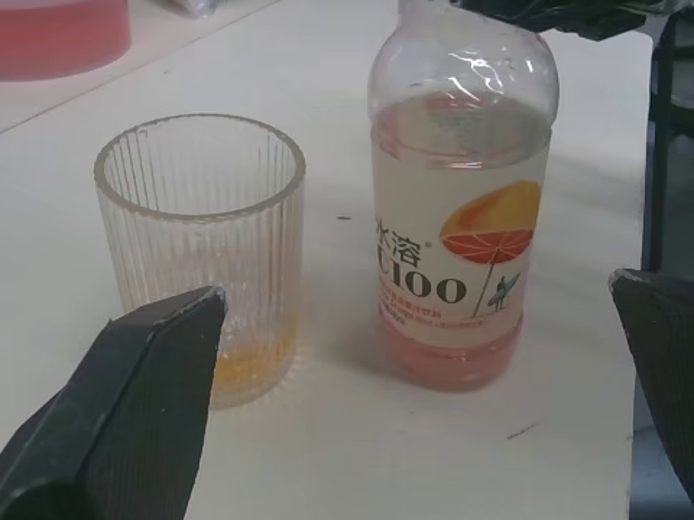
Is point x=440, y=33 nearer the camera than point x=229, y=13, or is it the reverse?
Point x=440, y=33, I think.

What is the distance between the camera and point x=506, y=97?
Estimated at 158 millimetres.

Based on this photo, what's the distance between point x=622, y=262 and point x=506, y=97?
My estimate is 190 millimetres.

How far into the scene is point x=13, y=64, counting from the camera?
Estimated at 405 millimetres.

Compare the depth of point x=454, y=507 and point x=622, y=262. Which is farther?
Point x=622, y=262 sits farther back.

